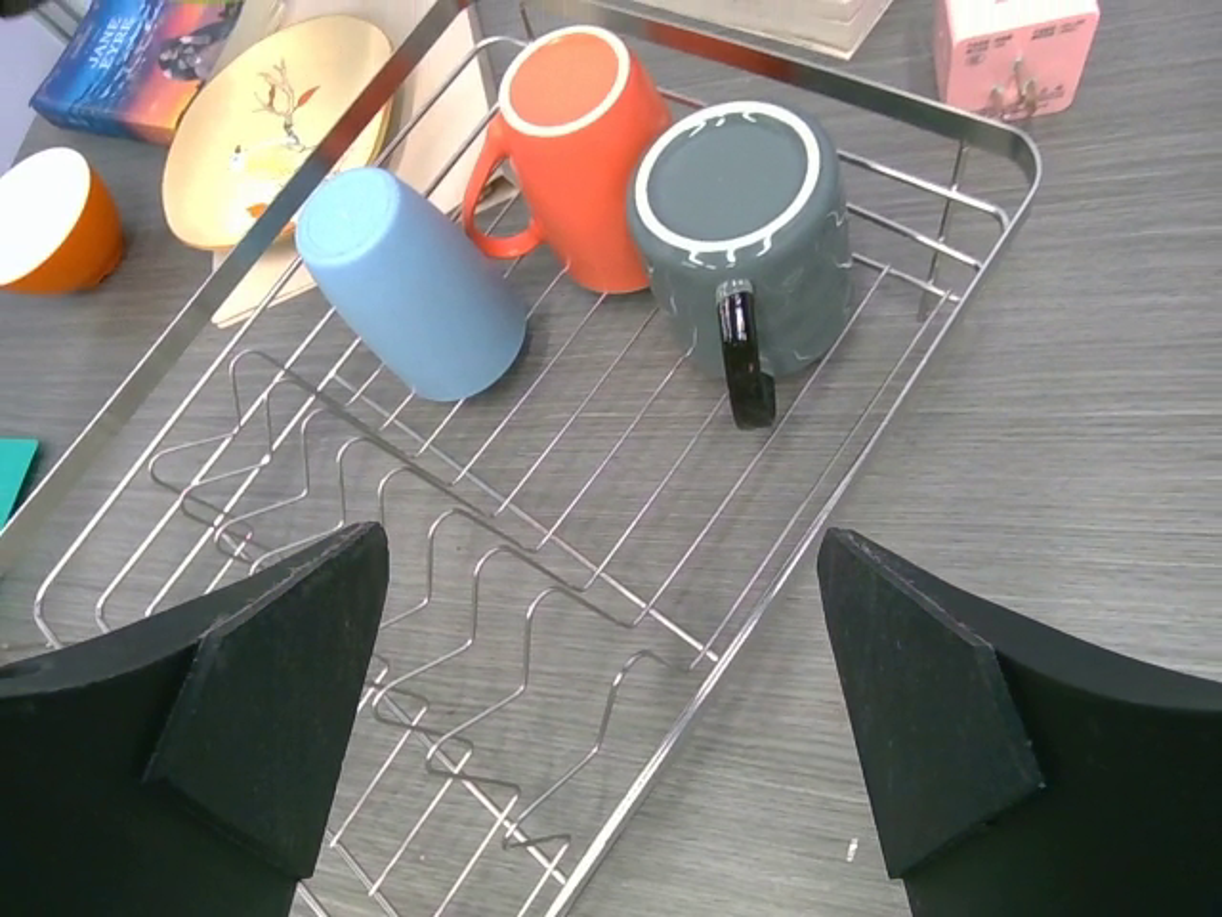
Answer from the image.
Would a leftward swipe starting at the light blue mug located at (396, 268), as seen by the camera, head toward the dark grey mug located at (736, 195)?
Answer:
no
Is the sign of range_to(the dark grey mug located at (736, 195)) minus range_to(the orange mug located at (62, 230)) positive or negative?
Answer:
negative
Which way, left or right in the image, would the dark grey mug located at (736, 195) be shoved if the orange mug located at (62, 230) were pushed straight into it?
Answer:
right
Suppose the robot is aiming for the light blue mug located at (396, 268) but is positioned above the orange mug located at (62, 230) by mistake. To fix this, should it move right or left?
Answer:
right
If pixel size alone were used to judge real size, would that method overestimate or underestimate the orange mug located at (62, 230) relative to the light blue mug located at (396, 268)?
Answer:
underestimate
